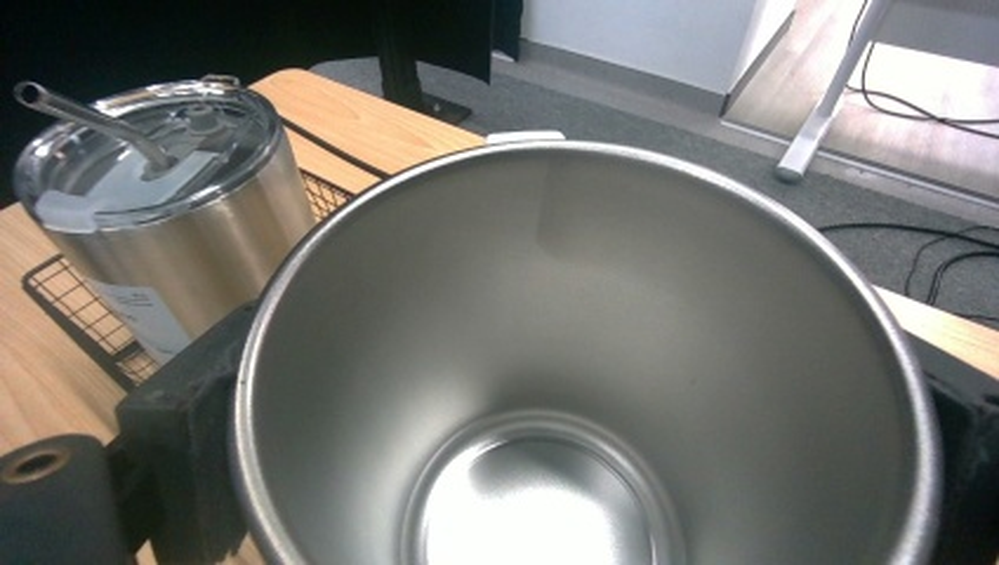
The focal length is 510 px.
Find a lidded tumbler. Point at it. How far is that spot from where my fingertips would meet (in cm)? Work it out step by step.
Where the fingertips would meet: at (538, 321), depth ≈ 11.2 cm
Lidded tumbler: at (166, 201), depth ≈ 16.0 cm
Ahead = object depth - fingertip depth = 16.0 - 11.2 = 4.8 cm
Right of the fingertips ≈ -11.3 cm
Down from the fingertips ≈ -3.4 cm
Distance = √(ahead² + right² + down²) = √(4.8² + (-11.3)² + (-3.4)²) = 12.7 cm
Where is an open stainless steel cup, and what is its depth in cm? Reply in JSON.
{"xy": [590, 354], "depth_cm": 10.4}
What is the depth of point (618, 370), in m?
0.103
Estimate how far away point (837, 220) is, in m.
1.358
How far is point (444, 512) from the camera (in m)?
0.101
